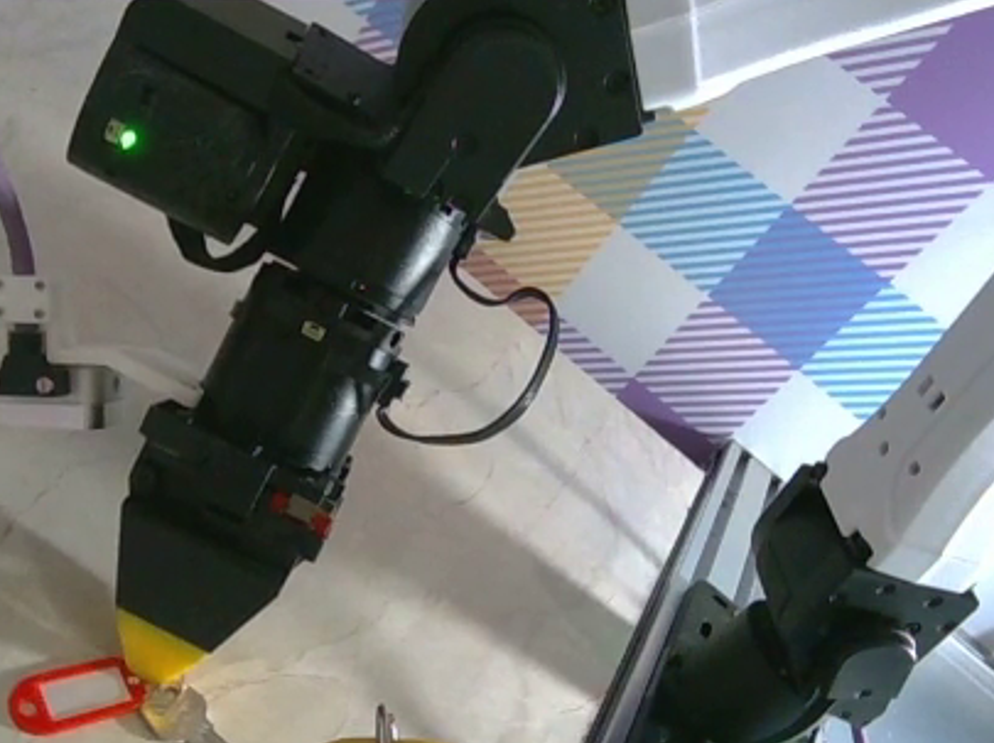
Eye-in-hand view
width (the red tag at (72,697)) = 0.8 inches
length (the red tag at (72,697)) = 1.8 inches
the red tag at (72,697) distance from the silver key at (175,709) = 1.4 inches
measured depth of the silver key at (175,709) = 13.7 inches
